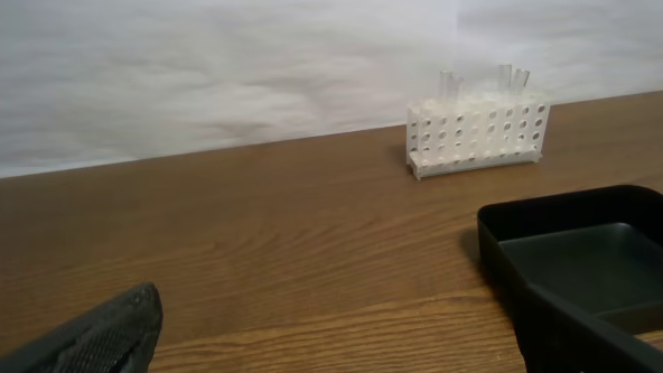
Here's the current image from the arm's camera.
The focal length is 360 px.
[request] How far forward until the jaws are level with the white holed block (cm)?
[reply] 39.6 cm.
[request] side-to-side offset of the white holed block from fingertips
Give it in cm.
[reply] Right: 16.2 cm.
